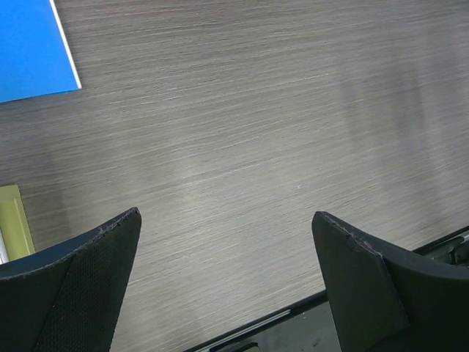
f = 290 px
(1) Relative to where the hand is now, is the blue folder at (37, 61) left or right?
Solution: I'd say left.
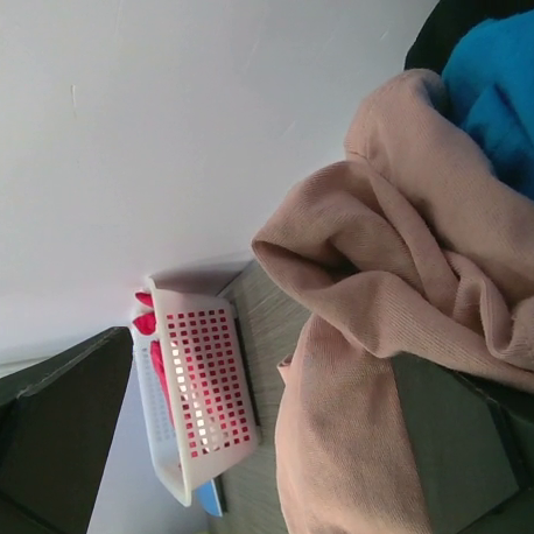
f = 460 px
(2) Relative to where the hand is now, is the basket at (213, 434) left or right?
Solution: I'd say left.
